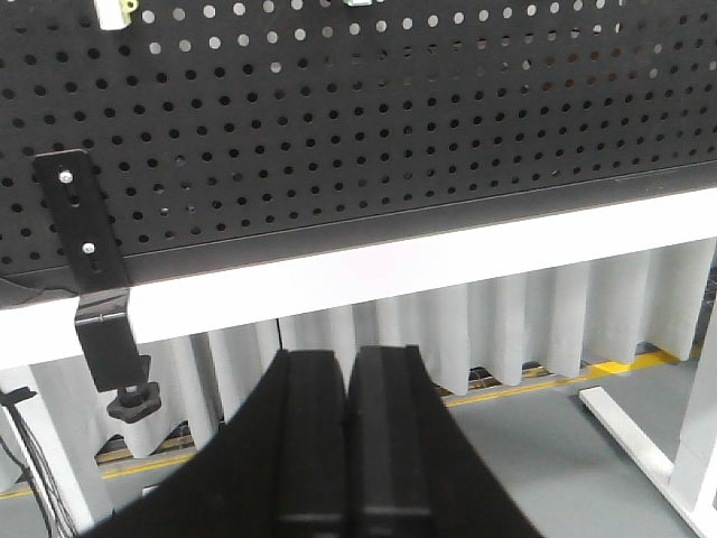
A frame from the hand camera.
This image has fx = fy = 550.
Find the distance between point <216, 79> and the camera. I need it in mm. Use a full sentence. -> Point <216, 79> appears at a camera distance of 314 millimetres.
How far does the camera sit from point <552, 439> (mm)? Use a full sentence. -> The depth of point <552, 439> is 1286 millimetres.
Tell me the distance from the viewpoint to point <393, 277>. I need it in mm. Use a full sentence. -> The estimated depth of point <393, 277> from the camera is 376 millimetres.
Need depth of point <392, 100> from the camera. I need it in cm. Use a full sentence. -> The estimated depth of point <392, 100> from the camera is 34 centimetres.
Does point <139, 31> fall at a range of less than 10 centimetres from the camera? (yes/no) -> No.
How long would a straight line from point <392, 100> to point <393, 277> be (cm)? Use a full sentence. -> Point <392, 100> and point <393, 277> are 12 centimetres apart.
